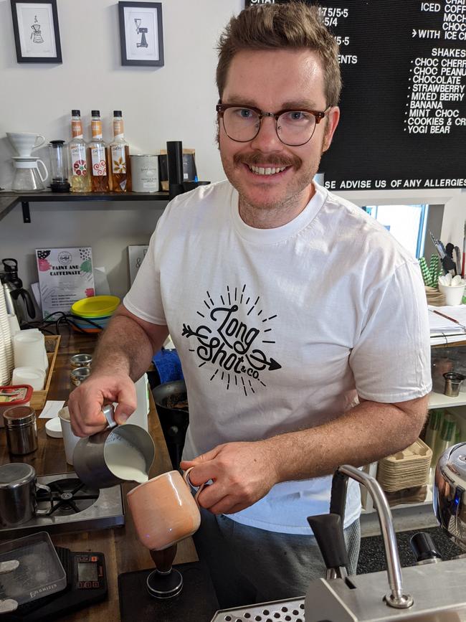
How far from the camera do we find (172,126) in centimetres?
219

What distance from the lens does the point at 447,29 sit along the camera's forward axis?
7.45 feet

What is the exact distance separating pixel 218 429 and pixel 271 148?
66cm

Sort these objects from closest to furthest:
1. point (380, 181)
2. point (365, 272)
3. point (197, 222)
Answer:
1. point (365, 272)
2. point (197, 222)
3. point (380, 181)

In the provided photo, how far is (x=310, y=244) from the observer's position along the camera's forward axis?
1167 mm

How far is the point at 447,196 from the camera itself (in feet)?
8.39

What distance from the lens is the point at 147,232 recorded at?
2.32m

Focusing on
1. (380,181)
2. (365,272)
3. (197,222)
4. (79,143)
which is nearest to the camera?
(365,272)

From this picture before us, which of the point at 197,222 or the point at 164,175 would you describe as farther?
the point at 164,175

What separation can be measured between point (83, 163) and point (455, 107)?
167cm

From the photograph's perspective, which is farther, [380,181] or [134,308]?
[380,181]

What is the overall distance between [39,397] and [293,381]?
0.88m

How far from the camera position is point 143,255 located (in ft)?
7.55

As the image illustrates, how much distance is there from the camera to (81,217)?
7.34ft

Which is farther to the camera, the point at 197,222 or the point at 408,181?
the point at 408,181

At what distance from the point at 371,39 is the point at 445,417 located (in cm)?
177

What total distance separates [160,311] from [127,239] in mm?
975

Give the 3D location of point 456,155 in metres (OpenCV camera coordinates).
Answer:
(1.05, -0.73, 2.48)

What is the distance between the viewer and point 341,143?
92.0 inches

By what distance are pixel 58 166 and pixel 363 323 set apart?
1.50 meters

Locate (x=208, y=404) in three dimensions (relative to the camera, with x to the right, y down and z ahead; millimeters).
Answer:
(-58, 226, 1284)

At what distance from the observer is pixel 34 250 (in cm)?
223

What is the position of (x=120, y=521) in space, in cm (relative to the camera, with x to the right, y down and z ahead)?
(-24, 45, 113)
